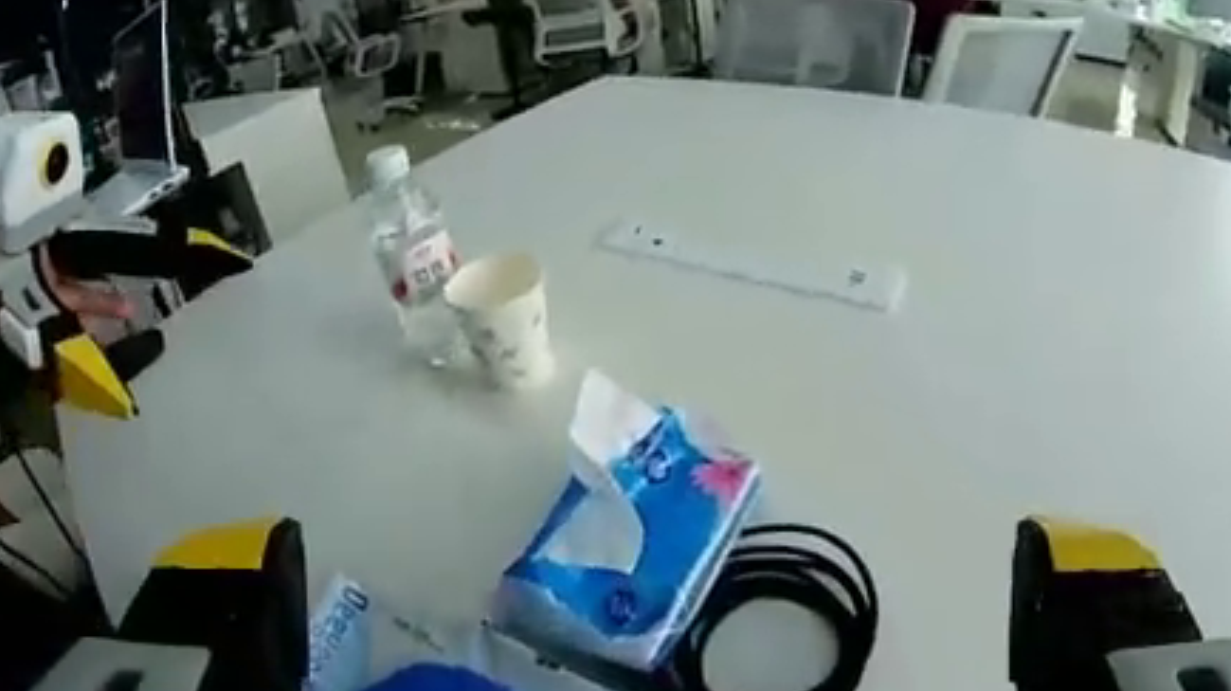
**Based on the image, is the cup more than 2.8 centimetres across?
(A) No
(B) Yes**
B

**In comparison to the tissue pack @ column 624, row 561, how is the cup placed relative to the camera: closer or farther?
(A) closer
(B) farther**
B

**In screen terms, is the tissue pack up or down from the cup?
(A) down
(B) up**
A

